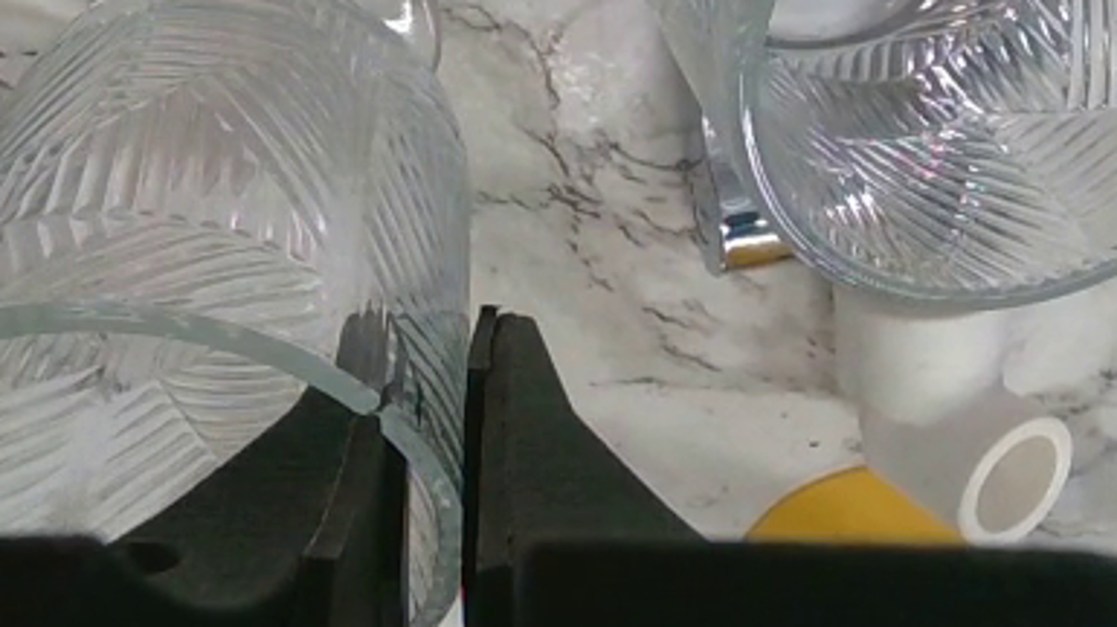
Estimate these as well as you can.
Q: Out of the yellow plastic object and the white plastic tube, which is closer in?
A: the white plastic tube
